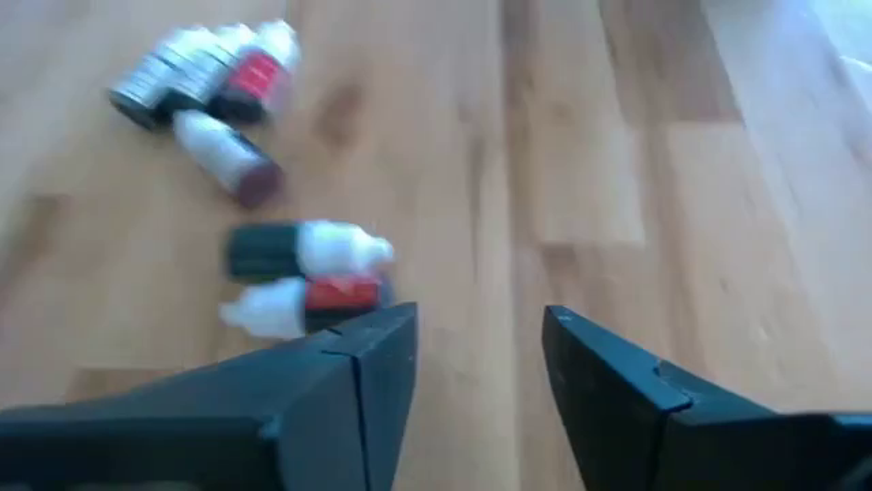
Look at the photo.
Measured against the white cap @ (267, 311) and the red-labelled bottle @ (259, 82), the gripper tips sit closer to the white cap.
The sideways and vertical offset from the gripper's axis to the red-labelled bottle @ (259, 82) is 3.1 inches to the left and 2.2 inches up.
